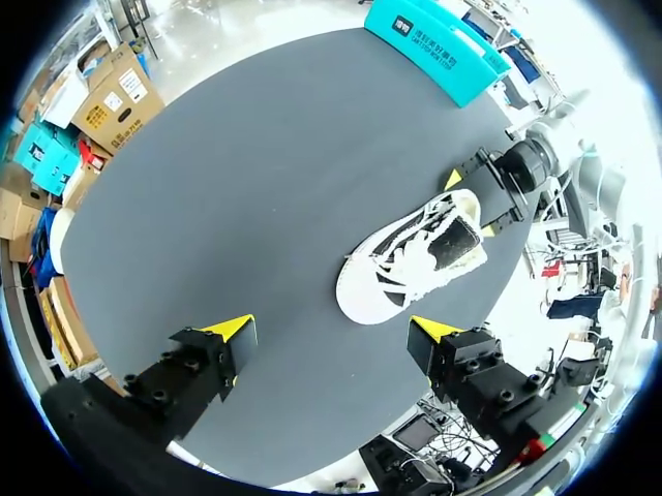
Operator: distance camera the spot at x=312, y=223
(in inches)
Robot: 11.2 in
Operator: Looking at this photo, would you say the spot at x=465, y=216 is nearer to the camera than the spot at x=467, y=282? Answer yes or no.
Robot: Yes
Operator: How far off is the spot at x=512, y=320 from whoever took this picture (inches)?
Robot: 51.7 in
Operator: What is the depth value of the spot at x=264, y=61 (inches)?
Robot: 11.7 in
